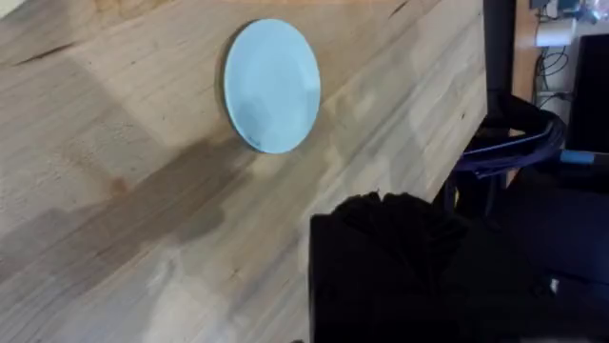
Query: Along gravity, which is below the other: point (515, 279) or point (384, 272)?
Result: point (384, 272)
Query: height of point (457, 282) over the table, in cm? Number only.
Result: 20.6
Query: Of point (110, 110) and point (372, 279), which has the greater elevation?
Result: point (372, 279)
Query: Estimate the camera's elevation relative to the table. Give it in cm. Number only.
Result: 23.5
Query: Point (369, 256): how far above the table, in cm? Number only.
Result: 18.1
